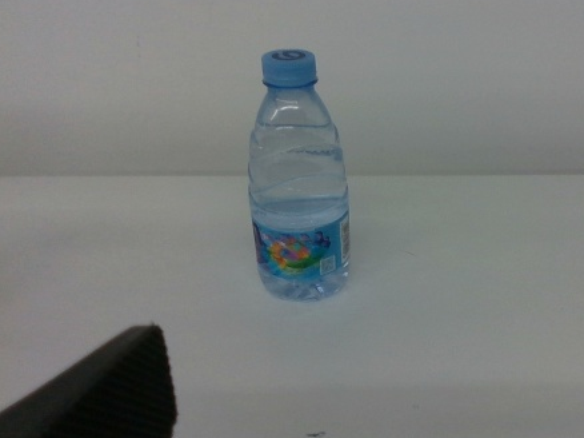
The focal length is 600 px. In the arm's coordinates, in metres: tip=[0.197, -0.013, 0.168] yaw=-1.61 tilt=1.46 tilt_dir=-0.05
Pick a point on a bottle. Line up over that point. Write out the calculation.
Bottle: pixel (296, 167)
Where the gripper would land: below the picture
Error right in the picture: about -0.056 m
Error up in the picture: about 0.244 m
Picture right, in the arm's axes = (cos(yaw), sin(yaw)) = (cos(-1.61), sin(-1.61)) = (-0.039, -0.999)
Picture up, in the arm's axes = (-sin(yaw), cos(yaw)) = (0.999, -0.039)
Move = error right * picture right + error up * picture up = -0.056 * (-0.039, -0.999) + 0.244 * (0.999, -0.039) = (0.246, 0.046) m
New position = tip + move = (0.197, -0.013) + (0.246, 0.046) = (0.443, 0.033) m
Length of the move = sqrt(0.246^2 + 0.046^2) = 0.250 m
Lined up before the move (within 0.02 m)? 0.250 >= 0.02, so no
